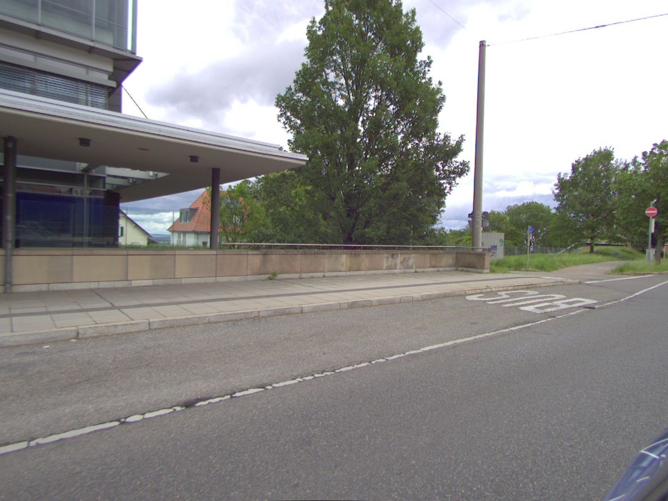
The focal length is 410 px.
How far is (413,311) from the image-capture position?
9.09m

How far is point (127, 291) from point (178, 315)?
3.15 meters

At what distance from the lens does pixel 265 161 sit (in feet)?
34.8

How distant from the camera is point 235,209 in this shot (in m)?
35.8

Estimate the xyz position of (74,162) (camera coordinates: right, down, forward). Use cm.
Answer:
(-813, -265, 1272)

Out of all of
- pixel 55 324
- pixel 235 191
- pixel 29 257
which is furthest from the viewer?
pixel 235 191

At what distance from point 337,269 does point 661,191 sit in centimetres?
2730

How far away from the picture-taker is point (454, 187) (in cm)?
2120

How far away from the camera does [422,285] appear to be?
1228cm

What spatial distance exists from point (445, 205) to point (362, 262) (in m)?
40.3

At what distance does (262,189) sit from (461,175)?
10267 millimetres

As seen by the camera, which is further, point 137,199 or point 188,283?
point 137,199

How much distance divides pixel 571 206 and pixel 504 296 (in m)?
53.5

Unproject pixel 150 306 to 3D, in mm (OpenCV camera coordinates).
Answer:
(-3403, 1002, 7577)

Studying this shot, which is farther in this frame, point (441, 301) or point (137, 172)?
point (137, 172)

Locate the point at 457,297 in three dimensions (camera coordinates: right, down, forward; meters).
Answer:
(3.32, 1.23, 11.31)

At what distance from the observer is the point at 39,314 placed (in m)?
6.47

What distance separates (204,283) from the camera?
11.2 metres

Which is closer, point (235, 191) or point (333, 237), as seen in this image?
point (333, 237)

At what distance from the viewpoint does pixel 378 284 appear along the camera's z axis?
1224cm

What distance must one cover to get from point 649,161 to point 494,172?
61.5ft

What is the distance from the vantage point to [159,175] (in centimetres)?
1406

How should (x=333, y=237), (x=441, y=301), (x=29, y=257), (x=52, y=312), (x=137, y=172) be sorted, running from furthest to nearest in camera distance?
(x=333, y=237) → (x=137, y=172) → (x=441, y=301) → (x=29, y=257) → (x=52, y=312)
